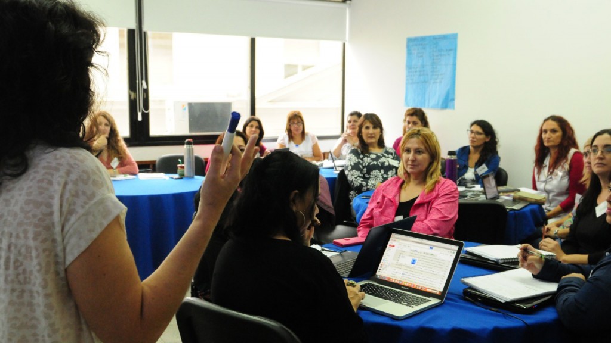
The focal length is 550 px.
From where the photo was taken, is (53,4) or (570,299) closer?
(53,4)

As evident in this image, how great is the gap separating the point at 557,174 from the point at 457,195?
2.22m

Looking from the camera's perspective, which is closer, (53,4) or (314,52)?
(53,4)

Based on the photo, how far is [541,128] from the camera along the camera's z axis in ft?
16.6

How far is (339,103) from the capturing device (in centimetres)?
867

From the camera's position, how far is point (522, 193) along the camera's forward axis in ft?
14.2

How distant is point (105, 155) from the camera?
5.11 m

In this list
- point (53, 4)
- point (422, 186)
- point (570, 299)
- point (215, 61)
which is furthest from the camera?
point (215, 61)

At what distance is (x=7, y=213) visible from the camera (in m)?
0.80

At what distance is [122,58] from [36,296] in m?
6.44

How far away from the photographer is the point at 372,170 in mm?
5105

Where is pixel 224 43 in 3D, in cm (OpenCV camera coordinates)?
(-112, -176, 753)

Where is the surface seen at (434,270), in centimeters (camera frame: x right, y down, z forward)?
(50, 38, 211)

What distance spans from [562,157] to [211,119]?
170 inches

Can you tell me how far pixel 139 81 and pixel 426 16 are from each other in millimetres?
3647

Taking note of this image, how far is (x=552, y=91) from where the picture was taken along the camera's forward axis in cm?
533

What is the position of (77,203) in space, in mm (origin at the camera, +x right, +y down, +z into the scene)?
(-336, 48, 810)

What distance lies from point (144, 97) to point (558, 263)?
5716 millimetres

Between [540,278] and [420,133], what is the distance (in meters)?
1.37

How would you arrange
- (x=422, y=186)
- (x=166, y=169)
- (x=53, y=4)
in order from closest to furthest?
(x=53, y=4) < (x=422, y=186) < (x=166, y=169)

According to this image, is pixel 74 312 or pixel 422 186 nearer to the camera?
pixel 74 312

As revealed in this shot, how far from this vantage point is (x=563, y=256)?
2.61 metres

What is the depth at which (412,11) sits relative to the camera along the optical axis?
7.07 meters
